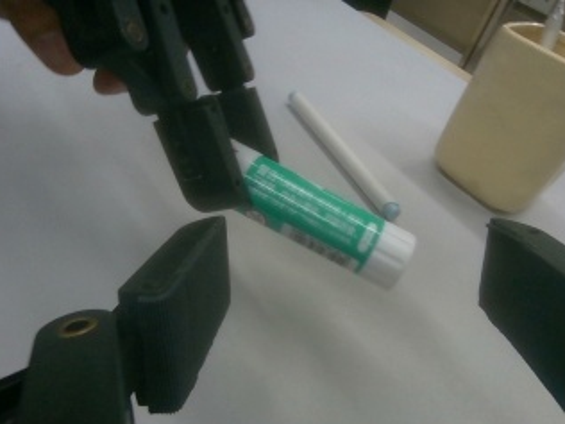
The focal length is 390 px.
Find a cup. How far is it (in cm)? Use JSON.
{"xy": [542, 97], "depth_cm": 23.7}
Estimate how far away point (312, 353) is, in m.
0.18
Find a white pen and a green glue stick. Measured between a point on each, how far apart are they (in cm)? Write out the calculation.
White pen: pixel (387, 206), depth ~ 25.2 cm
Green glue stick: pixel (295, 208), depth ~ 14.8 cm
Difference across the image ~ 5.3 cm
Depth difference = 25.2 - 14.8 = 10.4 cm
Total distance = sqrt(difference across the image**2 + depth difference**2) = sqrt(5.3**2 + 10.4**2) = 11.7 cm
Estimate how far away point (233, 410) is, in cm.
15.2
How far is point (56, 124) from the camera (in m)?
0.24
